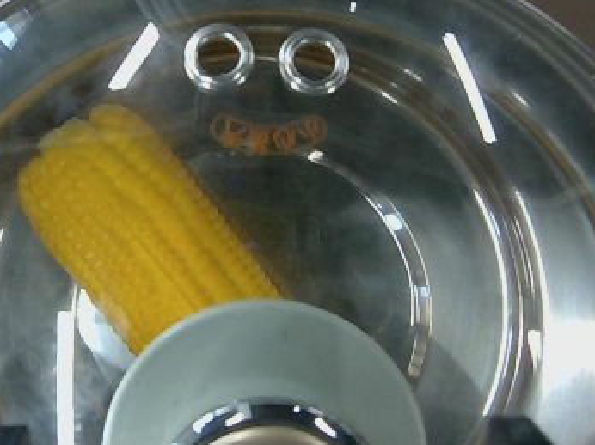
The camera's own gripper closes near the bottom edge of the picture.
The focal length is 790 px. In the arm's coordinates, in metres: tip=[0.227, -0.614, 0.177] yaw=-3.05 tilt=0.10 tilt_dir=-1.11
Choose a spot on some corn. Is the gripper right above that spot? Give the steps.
Corn: at (112, 200)
Going straight down, the gripper lands at: (255, 440)
Error right in the image ≈ -0.039 m
Error up in the image ≈ 0.044 m
Image right, in the arm's axes = (cos(yaw), sin(yaw)) = (cos(-3.05), sin(-3.05)) = (-0.996, -0.091)
Image up, in the arm's axes = (-sin(yaw), cos(yaw)) = (0.091, -0.996)
Move = error right * image right + error up * image up = -0.039 * (-0.996, -0.091) + 0.044 * (0.091, -0.996) = (0.043, -0.040) m
New position = tip + move = (0.227, -0.614) + (0.043, -0.040) = (0.270, -0.654) m
Length of the move = sqrt(0.043^2 + (-0.040)^2) = 0.059 m
Lined up (within 0.02 m)? 0.059 >= 0.02, so no
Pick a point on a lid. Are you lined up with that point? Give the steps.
Lid: at (425, 165)
Going straight down, the gripper lands at: (255, 440)
Error right in the image ≈ 0.064 m
Error up in the image ≈ 0.051 m
Image right, in the arm's axes = (cos(yaw), sin(yaw)) = (cos(-3.05), sin(-3.05)) = (-0.996, -0.091)
Image up, in the arm's axes = (-sin(yaw), cos(yaw)) = (0.091, -0.996)
Move = error right * image right + error up * image up = 0.064 * (-0.996, -0.091) + 0.051 * (0.091, -0.996) = (-0.059, -0.057) m
New position = tip + move = (0.227, -0.614) + (-0.059, -0.057) = (0.168, -0.671) m
Length of the move = sqrt((-0.059)^2 + (-0.057)^2) = 0.082 m
Lined up (within 0.02 m)? 0.082 >= 0.02, so no
